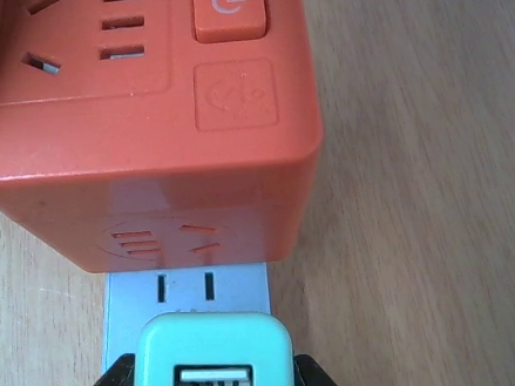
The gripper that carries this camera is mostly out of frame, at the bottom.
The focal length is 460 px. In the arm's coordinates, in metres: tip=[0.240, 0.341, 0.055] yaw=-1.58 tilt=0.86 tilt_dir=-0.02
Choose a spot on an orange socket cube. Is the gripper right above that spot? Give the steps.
Orange socket cube: at (142, 122)
Spot straight below the gripper: (214, 379)
Error right in the picture ≈ -0.011 m
Error up in the picture ≈ 0.034 m
Picture right, in the arm's axes = (cos(yaw), sin(yaw)) = (cos(-1.58), sin(-1.58)) = (-0.009, -1.000)
Picture up, in the arm's axes = (-sin(yaw), cos(yaw)) = (1.000, -0.009)
Move = error right * picture right + error up * picture up = -0.011 * (-0.009, -1.000) + 0.034 * (1.000, -0.009) = (0.034, 0.011) m
Target = tip + move = (0.240, 0.341) + (0.034, 0.011) = (0.274, 0.352) m
Distance to move = sqrt(0.034^2 + 0.011^2) = 0.036 m
Lined up (within 0.02 m)? 0.036 >= 0.02, so no
